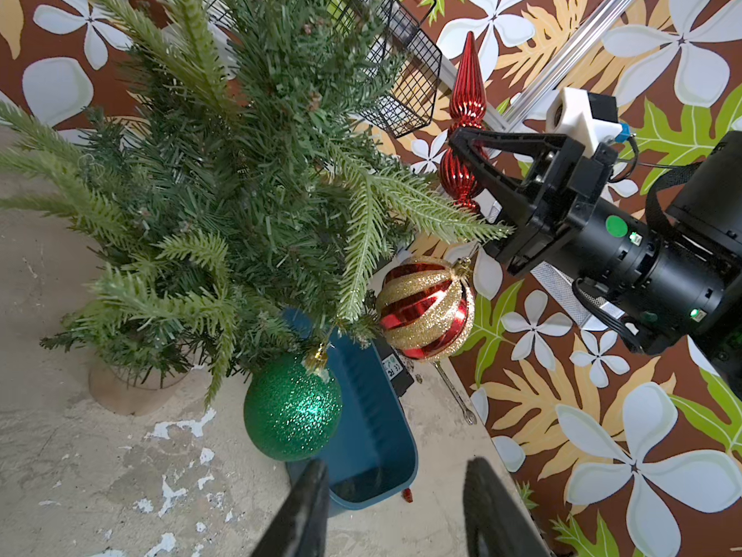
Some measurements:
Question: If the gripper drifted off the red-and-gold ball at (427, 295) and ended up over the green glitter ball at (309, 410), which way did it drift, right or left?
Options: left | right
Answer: left

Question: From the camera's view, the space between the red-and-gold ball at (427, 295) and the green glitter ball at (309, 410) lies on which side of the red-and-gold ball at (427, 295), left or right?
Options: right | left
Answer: left

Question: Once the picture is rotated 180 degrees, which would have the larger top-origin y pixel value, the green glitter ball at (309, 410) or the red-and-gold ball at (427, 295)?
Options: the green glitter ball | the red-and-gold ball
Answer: the red-and-gold ball

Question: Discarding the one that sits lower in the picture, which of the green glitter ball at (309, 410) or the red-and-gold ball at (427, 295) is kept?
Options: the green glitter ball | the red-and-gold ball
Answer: the red-and-gold ball

